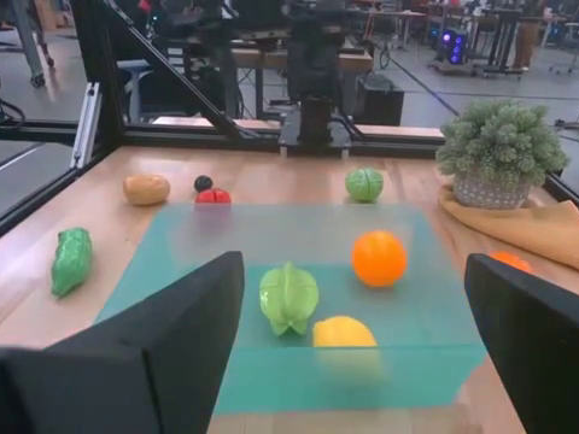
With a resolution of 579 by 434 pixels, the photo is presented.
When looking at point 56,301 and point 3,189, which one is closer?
point 56,301

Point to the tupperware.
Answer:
[193,262]

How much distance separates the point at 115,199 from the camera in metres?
0.54

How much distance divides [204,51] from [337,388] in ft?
1.24

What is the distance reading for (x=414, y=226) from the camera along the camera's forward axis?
0.38 meters

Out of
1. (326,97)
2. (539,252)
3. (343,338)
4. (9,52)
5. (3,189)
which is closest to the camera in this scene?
(343,338)

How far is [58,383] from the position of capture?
44mm

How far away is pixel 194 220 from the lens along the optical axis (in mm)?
386

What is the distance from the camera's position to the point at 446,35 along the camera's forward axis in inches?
156.84

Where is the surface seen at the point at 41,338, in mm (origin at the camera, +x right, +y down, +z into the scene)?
(-200, 98, 329)

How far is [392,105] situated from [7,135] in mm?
2088

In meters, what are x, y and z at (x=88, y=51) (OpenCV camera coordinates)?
(-0.317, -0.263, 0.638)

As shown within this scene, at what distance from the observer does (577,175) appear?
2646 mm

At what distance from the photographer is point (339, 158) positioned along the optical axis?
0.68m

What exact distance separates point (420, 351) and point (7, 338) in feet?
1.05

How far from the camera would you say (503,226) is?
1.481 ft

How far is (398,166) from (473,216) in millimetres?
200

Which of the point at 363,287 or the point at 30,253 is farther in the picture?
the point at 30,253
